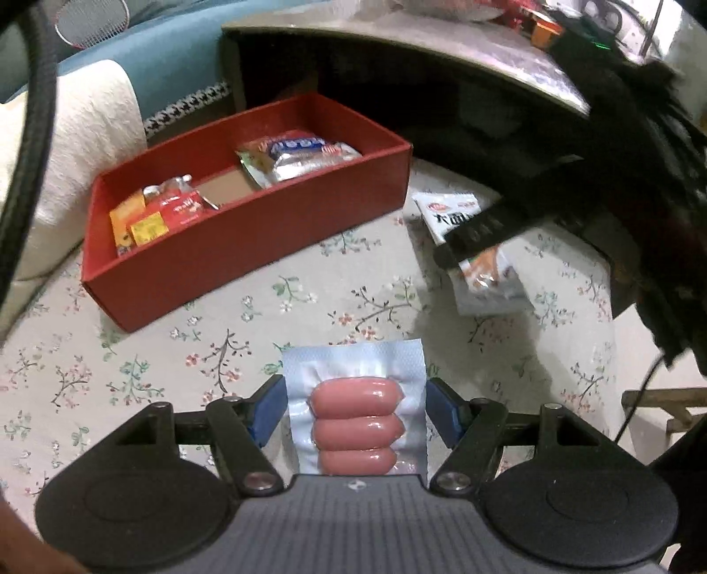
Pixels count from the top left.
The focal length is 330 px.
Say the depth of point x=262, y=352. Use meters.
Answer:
0.225 meters
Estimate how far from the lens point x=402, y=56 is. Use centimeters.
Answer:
24.8 centimeters
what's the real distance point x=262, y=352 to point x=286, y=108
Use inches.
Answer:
11.4 inches
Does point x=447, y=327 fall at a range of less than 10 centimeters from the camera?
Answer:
no
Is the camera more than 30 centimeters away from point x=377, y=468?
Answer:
no
